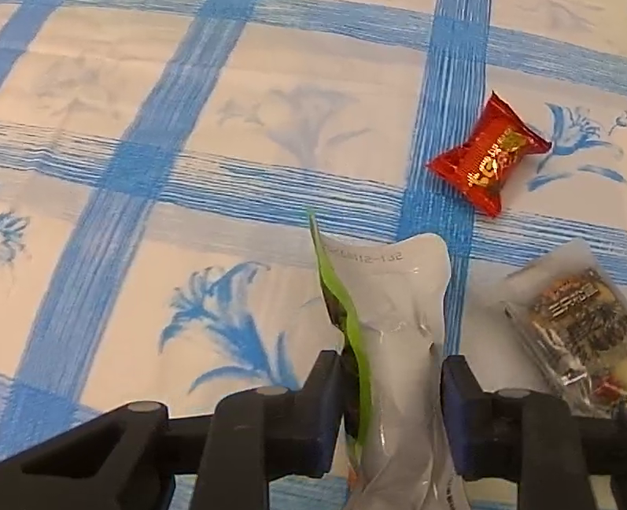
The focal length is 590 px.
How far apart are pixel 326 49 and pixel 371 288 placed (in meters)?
0.154

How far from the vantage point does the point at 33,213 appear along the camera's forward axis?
8.83 inches

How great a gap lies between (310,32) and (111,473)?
0.241m

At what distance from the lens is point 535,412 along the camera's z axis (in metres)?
0.093

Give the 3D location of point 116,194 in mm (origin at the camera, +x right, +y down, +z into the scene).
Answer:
(-80, -23, 228)

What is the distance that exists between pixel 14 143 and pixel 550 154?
9.46 inches

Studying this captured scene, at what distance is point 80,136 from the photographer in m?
0.244

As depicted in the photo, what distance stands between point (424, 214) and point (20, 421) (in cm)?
16.8

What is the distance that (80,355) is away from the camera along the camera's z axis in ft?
0.640

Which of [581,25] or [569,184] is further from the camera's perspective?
[581,25]

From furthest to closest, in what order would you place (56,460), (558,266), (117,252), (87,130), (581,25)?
(581,25), (87,130), (117,252), (558,266), (56,460)

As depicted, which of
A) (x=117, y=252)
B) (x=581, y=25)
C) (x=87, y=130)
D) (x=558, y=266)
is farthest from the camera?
(x=581, y=25)

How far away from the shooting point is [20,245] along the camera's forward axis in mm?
217

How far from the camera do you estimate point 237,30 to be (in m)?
0.274

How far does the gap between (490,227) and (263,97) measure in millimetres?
113

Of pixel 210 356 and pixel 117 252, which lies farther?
pixel 117 252

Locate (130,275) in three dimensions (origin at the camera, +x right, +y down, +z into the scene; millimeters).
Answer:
(-68, 8, 210)

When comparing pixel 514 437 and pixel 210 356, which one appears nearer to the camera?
pixel 514 437

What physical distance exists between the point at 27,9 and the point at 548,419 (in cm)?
33.6

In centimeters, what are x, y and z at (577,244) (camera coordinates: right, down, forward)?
(9.2, -0.3, 19.1)

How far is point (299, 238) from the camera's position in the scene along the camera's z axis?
217 mm

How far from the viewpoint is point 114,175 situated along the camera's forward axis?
0.233 metres

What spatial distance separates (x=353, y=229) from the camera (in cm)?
21.8
